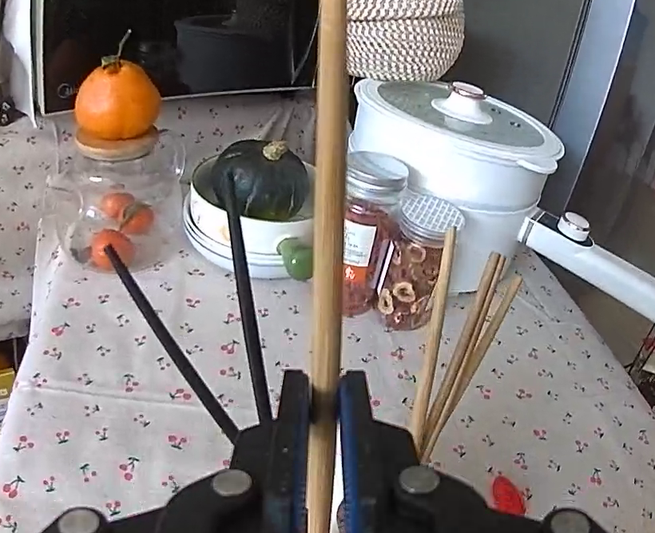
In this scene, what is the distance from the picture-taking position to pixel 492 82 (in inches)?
27.89

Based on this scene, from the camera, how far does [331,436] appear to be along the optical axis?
0.12m

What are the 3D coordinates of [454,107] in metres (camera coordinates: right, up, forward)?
(0.132, 0.165, 0.481)

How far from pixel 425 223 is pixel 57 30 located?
413 mm

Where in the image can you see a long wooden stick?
(329, 160)

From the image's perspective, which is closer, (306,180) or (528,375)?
(528,375)

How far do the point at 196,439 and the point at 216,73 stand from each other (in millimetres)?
442

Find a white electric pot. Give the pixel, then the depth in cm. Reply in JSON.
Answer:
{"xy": [457, 152], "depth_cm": 41.6}

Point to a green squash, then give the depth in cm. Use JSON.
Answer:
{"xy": [261, 192], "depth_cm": 46.1}

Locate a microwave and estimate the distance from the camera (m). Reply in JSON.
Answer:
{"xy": [201, 0], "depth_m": 0.497}

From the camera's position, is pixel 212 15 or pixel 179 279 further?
pixel 212 15

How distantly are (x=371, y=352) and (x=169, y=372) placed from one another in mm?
177

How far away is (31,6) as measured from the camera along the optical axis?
15.06 inches

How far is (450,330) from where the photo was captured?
1.573 feet

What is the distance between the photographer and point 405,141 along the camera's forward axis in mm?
435

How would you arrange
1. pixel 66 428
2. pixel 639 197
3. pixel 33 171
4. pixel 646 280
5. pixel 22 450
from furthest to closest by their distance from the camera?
pixel 639 197 > pixel 33 171 > pixel 646 280 > pixel 66 428 > pixel 22 450

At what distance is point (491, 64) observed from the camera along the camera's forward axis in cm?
70.1

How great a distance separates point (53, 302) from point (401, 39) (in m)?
0.44

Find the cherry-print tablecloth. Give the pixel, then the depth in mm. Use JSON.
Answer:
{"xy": [153, 415], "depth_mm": 334}

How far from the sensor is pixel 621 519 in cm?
31.1

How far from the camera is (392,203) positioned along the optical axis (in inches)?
16.10

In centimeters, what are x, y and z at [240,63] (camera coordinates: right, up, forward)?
(-11.2, 26.0, 58.5)
